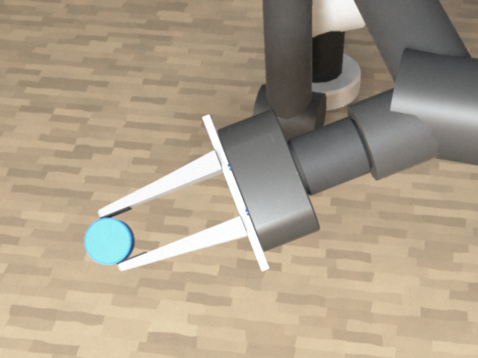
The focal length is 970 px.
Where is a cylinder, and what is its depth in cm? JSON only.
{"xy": [109, 241], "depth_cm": 68.1}
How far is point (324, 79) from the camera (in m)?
1.433
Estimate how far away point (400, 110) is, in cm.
66.5
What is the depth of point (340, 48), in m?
1.417
